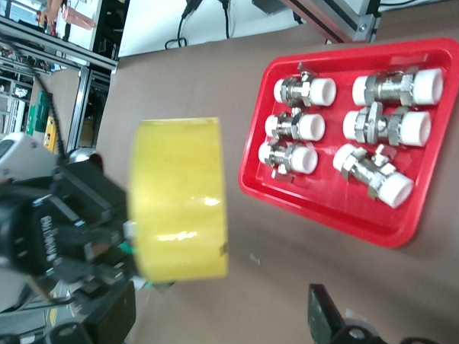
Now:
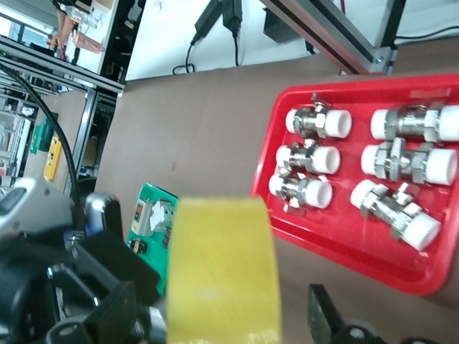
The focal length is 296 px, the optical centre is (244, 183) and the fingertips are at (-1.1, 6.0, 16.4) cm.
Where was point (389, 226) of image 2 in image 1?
[367, 186]
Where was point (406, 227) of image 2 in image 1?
[381, 185]
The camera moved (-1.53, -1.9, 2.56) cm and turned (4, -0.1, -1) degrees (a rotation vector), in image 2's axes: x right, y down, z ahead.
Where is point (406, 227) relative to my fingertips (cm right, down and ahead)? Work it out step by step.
Match in image 1: (381, 185)
Lens distortion: small
Corrected for the turn = (381, 185) rotated by (-4, 0.1, 1) degrees = (382, 208)
Shift in x = 382 - 406 = -24 px
Pixels from centre = 382 - 244 = 138 px
Depth = (focal length · move right - pixels from centre · move ahead) / shift = (296 · (-1.53) - 138 · 2.56) / (-24) = (-452.88 - 353.28) / (-24) = -806.16 / (-24) = 33.6 cm
Right of the camera ≈ 18.6 cm
Down from the camera ≈ 5.1 cm
From the fingertips = (right, down, depth) - fingertips = (18.6, 5.1, 33.6) - (-1.1, 6.0, 16.4) = (19.7, -0.9, 17.2) cm
Between the fingers? no
